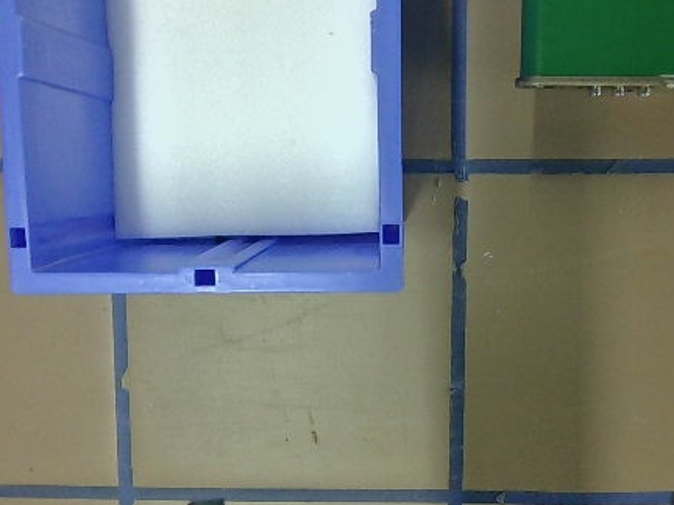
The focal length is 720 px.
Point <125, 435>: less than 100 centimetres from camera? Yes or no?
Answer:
Yes
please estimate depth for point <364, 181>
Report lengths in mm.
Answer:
About 441 millimetres
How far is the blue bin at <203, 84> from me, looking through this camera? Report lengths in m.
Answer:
About 0.450 metres
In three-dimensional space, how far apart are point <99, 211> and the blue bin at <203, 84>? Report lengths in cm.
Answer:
About 9.9 centimetres
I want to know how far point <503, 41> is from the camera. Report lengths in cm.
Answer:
About 44.5 centimetres
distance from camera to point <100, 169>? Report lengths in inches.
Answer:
About 17.4 inches
